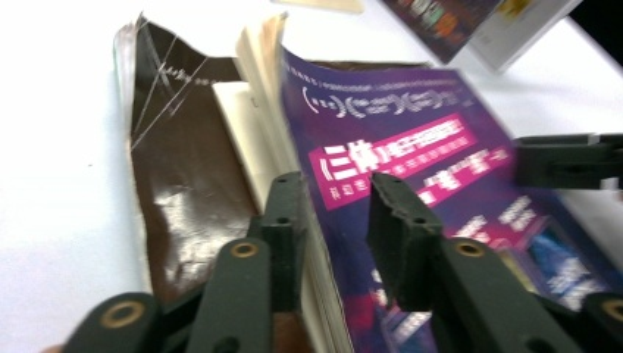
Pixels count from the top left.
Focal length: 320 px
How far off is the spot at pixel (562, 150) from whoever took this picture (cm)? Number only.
17.3
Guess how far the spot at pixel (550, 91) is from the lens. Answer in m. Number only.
0.328
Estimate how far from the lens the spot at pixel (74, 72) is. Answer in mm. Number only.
143
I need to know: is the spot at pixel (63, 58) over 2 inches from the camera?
Yes.
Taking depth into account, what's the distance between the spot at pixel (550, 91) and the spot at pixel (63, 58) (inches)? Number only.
16.0
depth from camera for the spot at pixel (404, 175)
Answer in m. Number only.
0.161
